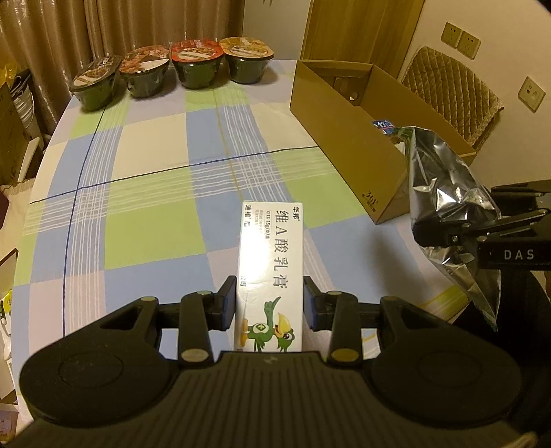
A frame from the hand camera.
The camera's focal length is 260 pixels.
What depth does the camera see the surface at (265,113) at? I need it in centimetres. About 52.6 cm.
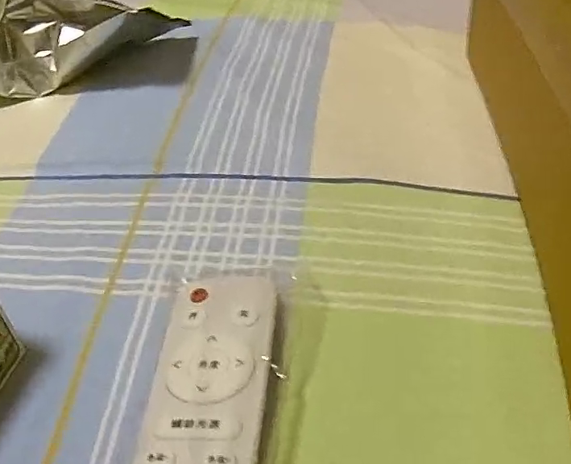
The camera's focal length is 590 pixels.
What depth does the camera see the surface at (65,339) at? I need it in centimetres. About 22.3 cm.
